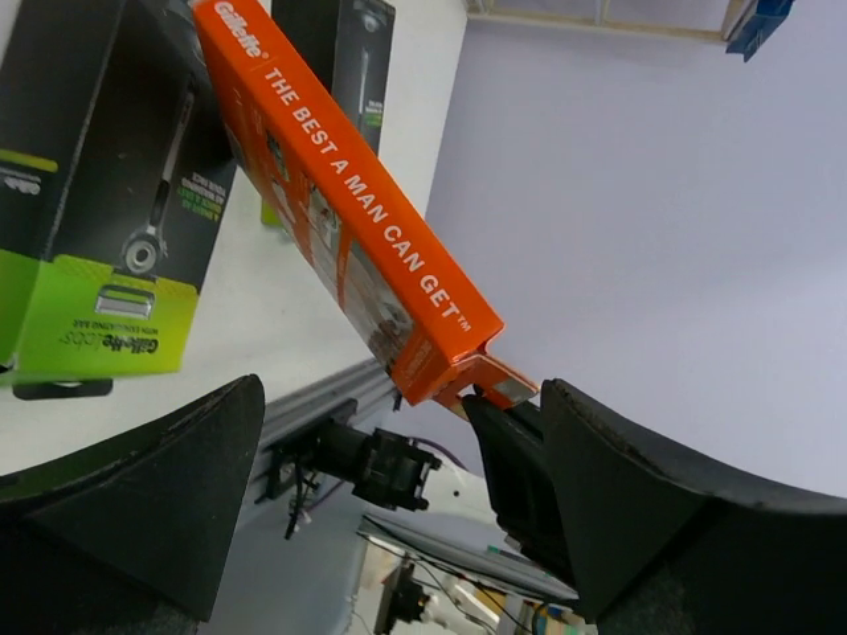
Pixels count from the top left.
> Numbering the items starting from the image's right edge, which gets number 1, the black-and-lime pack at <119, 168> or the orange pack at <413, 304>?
the orange pack
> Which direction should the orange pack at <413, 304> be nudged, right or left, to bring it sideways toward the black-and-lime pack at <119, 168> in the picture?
left
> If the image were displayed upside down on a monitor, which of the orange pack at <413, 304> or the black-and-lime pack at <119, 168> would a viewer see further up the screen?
the orange pack
